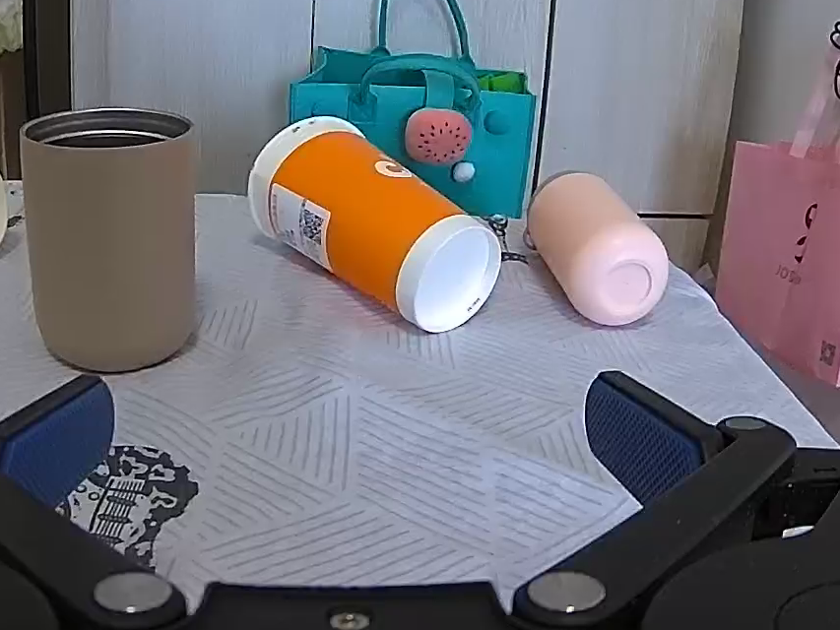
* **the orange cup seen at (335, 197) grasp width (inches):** 2.6
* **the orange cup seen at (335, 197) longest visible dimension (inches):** 5.9
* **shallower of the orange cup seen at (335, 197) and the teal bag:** orange cup
